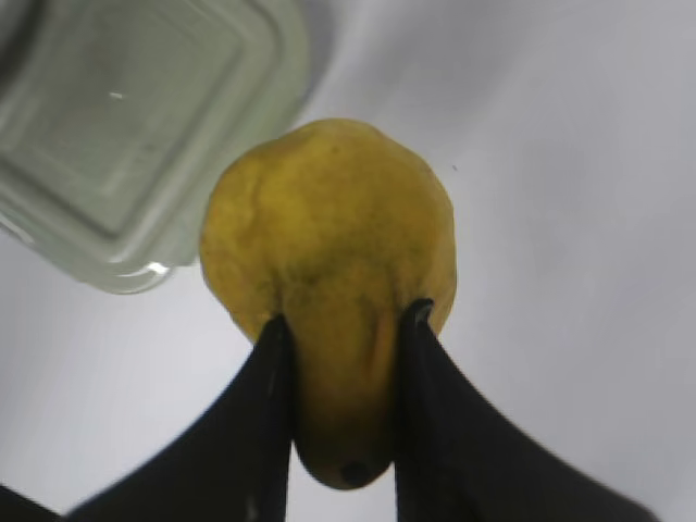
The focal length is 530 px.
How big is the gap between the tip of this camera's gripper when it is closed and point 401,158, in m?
0.047

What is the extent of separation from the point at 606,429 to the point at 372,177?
0.831ft

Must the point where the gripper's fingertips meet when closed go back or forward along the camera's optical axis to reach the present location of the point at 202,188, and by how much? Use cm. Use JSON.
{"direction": "forward", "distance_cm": 10.1}

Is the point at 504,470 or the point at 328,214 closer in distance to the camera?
the point at 504,470

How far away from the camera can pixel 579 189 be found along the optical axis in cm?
27.5

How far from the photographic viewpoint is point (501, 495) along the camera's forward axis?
60mm

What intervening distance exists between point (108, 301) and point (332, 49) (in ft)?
0.570

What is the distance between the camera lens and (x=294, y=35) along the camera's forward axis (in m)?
0.211

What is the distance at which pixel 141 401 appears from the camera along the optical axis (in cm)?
29.1

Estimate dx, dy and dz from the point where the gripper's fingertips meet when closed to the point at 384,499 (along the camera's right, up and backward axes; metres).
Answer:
(0.020, -0.119, -0.179)

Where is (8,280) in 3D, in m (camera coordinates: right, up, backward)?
(-0.178, -0.020, -0.279)

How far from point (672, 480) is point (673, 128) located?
19.2 cm

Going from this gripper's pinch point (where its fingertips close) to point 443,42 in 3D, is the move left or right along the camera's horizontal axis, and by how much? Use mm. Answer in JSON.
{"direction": "right", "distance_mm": 46}

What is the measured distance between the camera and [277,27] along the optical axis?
8.15 inches

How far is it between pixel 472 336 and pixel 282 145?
19.7 centimetres

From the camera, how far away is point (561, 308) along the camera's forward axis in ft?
0.935

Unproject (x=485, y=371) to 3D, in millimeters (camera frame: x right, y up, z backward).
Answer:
(73, -70, -290)

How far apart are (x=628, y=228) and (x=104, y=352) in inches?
11.13

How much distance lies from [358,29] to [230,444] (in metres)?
0.229

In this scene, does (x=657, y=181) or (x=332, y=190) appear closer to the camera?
(x=332, y=190)

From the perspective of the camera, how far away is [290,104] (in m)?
0.218

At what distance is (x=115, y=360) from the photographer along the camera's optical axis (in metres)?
0.288

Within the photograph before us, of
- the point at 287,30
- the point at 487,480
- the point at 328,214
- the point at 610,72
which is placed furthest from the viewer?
the point at 610,72

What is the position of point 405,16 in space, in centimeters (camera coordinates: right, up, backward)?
(2.6, 10.9, -26.0)

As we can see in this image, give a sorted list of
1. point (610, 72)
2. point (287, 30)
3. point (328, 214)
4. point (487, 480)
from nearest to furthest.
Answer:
point (487, 480)
point (328, 214)
point (287, 30)
point (610, 72)

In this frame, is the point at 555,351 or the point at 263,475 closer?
the point at 263,475

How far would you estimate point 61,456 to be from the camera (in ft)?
0.971
